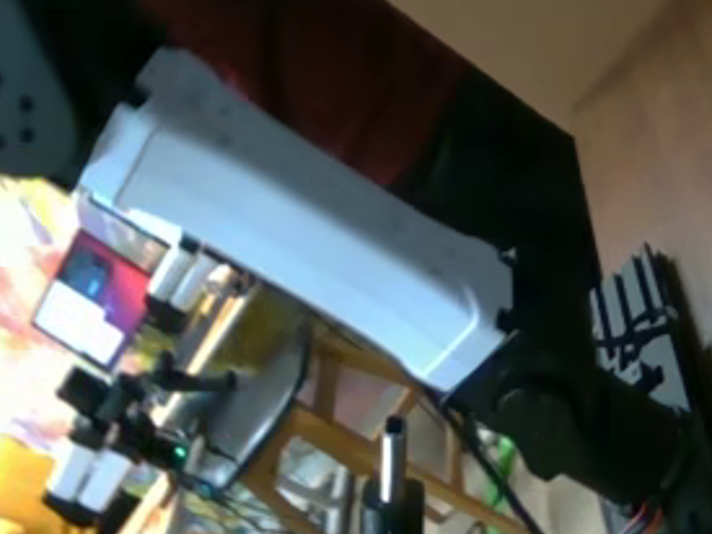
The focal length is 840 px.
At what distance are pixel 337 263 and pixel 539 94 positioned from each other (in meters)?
0.631

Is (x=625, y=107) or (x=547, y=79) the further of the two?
(x=547, y=79)

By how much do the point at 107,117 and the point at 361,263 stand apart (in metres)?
0.120

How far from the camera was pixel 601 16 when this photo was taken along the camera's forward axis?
886mm

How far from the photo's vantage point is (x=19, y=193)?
315.3 cm

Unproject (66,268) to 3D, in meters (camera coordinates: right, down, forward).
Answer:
(-1.070, 0.009, 3.191)

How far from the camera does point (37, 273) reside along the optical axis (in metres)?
3.299

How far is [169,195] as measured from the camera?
361mm

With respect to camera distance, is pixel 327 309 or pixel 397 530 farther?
pixel 327 309

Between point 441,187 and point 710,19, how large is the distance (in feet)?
1.490

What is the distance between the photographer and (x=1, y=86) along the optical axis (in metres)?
0.321

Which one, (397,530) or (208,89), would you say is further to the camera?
(208,89)

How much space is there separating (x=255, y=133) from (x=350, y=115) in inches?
29.41

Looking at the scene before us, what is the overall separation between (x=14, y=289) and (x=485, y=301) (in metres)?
3.251

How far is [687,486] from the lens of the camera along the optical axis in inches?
17.06

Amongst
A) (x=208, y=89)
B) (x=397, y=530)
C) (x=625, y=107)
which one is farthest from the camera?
(x=625, y=107)

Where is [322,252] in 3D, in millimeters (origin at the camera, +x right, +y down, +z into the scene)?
(-14, -6, 374)

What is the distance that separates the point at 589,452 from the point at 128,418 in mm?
1398

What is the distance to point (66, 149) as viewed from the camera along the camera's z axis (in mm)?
334

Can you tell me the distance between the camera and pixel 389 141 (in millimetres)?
1124

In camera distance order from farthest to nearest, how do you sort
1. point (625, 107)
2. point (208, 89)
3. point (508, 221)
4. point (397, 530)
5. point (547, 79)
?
point (508, 221) → point (547, 79) → point (625, 107) → point (208, 89) → point (397, 530)

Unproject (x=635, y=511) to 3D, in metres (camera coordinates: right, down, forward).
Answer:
(0.155, 0.135, 0.448)

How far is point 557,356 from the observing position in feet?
1.283
